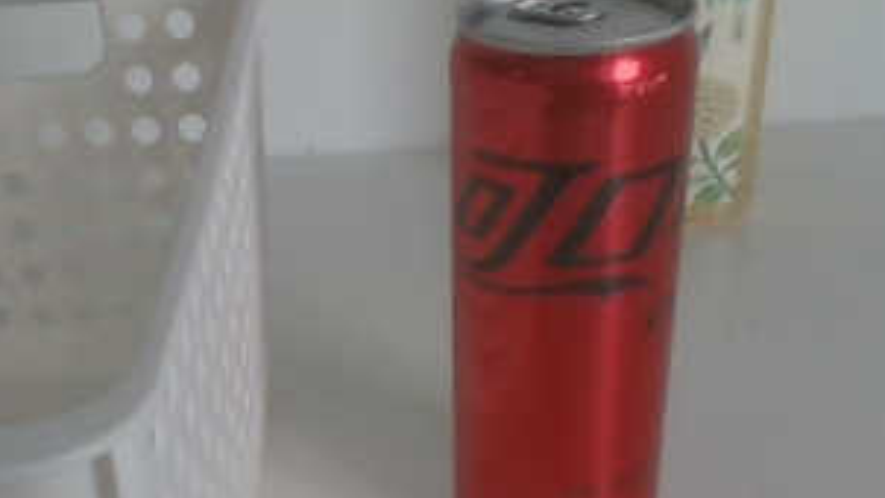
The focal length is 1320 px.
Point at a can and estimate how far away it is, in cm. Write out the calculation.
Location: (575, 39)
Endpoints: (455, 268), (678, 268)
Size in the image = 678 - 455 = 223 px
Real size ~ 5.2 cm
Depth = focal length * real size / size in the image = 1320 * 5.2 / 223 = 30.8 cm
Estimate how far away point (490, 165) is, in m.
0.299
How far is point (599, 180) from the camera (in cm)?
29.2
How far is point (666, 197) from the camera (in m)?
0.302
